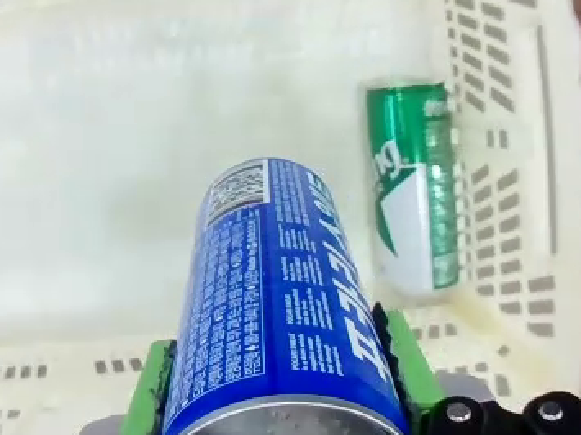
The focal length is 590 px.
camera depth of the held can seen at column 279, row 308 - 124 millimetres
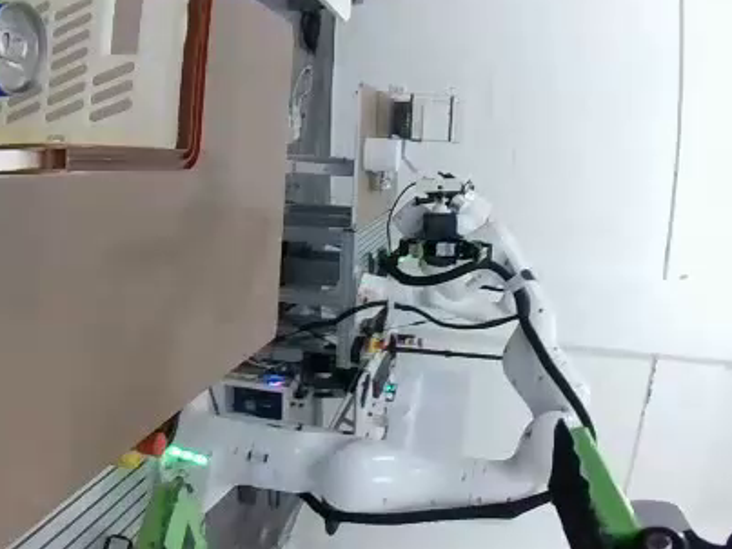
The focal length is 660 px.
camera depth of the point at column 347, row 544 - 4113 millimetres
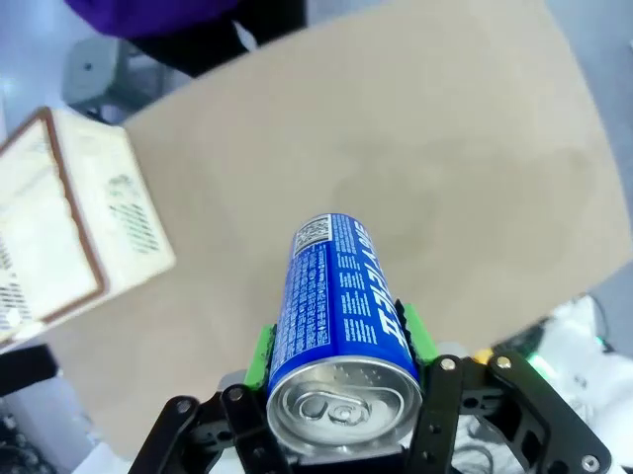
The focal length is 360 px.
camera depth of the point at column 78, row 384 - 589 millimetres
